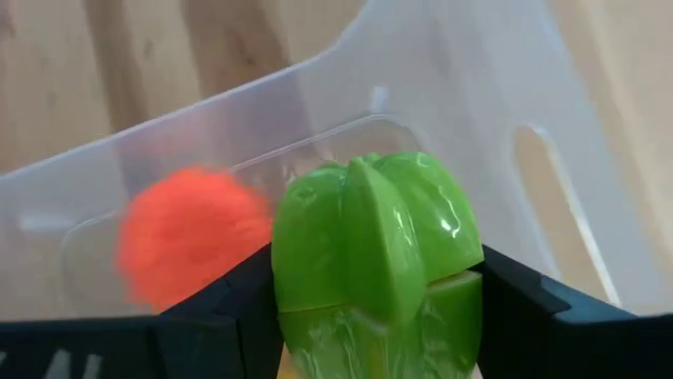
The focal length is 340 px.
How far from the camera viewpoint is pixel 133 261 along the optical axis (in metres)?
0.14

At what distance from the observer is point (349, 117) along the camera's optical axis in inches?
6.08

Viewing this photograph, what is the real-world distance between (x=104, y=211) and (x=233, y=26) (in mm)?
103

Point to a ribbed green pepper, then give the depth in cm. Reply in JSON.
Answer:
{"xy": [374, 247], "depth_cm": 7.2}

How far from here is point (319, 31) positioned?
0.16 metres

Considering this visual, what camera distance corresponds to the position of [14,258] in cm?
15.3

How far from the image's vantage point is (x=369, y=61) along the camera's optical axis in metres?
0.16

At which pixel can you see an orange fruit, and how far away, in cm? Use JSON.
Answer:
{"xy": [189, 232], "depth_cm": 14.0}

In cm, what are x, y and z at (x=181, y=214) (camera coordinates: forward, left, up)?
(14.2, 6.7, -1.0)

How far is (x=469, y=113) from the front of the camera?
0.15 m

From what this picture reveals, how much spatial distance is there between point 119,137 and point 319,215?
129 mm

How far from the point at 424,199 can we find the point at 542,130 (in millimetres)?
107

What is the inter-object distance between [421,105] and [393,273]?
103mm

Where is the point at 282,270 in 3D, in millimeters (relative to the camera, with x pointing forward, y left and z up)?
(79, 14, -19)

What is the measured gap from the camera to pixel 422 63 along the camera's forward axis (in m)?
0.16

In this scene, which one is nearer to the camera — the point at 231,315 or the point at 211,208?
the point at 231,315

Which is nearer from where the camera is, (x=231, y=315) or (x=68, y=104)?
(x=231, y=315)

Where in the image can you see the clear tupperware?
(442, 85)

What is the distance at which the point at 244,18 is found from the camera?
0.523ft
